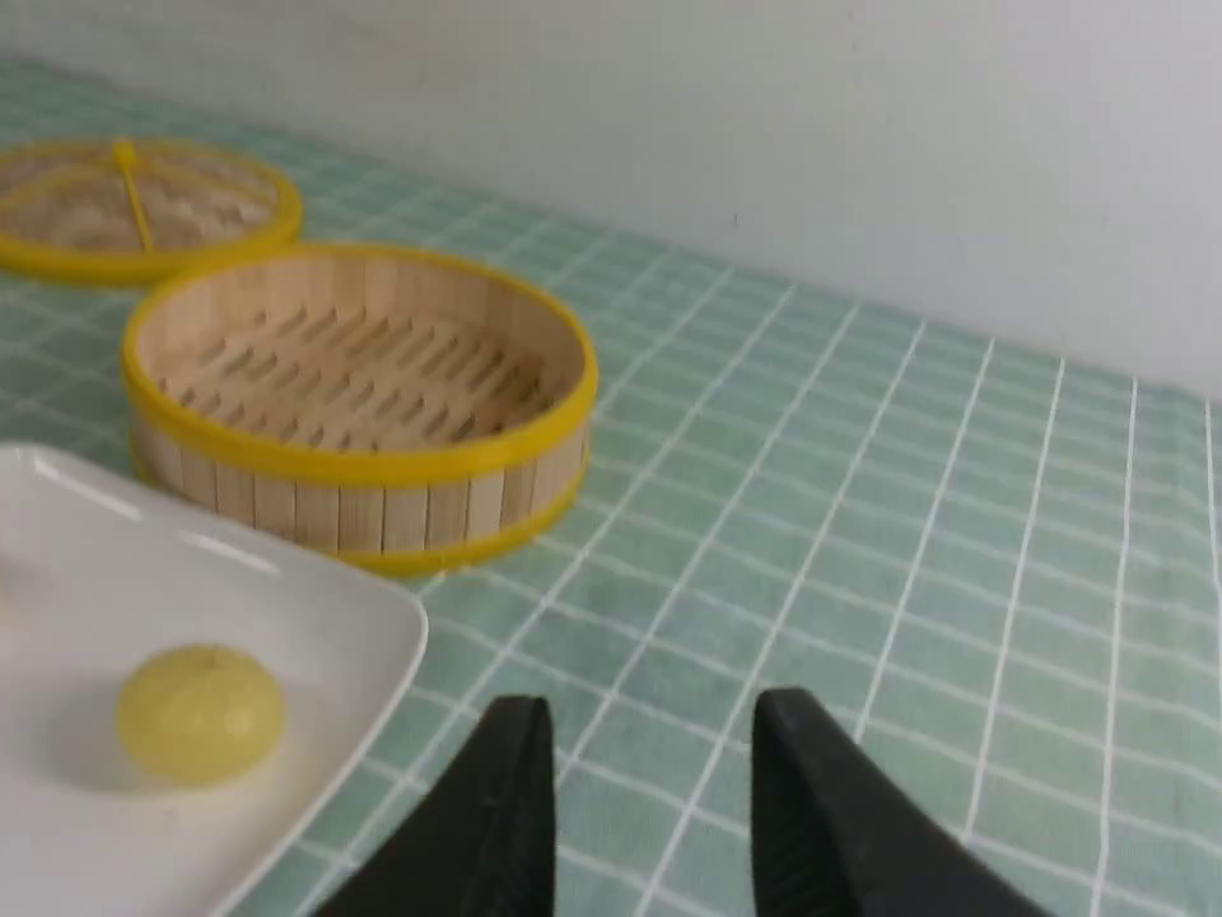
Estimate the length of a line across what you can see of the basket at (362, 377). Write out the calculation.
Actual size ≈ 20.8 cm
Opposite edges: (123, 370), (587, 438)
Size in the image = sqrt((587 - 123)^2 + (438 - 370)^2) = 469 px
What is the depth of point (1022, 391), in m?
0.74
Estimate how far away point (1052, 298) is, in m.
0.78
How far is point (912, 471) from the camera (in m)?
0.65
